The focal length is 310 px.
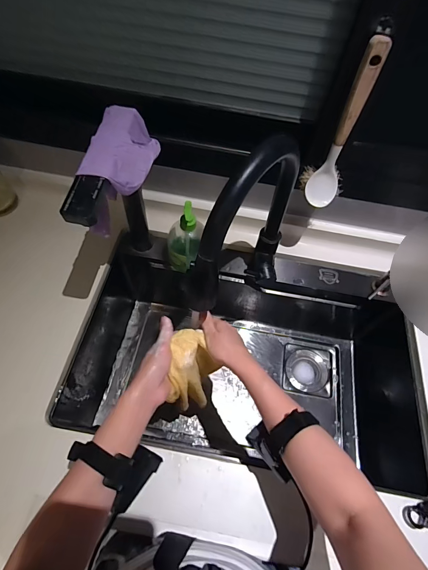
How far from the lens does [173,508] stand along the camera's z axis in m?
0.47

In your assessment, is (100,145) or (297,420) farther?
(100,145)

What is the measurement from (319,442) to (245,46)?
2.132ft

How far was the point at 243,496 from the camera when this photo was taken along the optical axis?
0.47 meters

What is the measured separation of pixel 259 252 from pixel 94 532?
1.694 feet

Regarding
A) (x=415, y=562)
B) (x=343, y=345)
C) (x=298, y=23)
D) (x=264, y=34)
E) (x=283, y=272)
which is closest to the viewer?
(x=415, y=562)

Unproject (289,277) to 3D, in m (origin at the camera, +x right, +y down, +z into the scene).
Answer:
(0.169, -0.018, 0.703)

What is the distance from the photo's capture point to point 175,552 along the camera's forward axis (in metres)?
0.36

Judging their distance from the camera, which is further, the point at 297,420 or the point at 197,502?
the point at 197,502

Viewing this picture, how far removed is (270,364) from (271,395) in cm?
42.6

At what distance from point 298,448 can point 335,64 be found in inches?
21.49

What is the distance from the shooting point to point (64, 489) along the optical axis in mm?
352

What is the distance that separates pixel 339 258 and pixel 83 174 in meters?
0.56

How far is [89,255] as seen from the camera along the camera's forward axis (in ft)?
2.22

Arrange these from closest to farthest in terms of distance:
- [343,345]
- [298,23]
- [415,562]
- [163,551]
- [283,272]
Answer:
[415,562]
[163,551]
[298,23]
[283,272]
[343,345]

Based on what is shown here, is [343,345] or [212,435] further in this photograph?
[343,345]

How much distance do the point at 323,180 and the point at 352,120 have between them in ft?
0.35

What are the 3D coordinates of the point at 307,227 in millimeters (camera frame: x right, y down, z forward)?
(211, -129, 708)

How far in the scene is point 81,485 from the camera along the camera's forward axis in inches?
14.05

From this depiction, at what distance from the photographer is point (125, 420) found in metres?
0.40

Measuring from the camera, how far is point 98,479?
1.201 ft

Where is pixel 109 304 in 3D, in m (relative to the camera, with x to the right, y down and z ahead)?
(-0.249, 0.046, 0.744)

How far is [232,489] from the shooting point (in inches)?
18.82
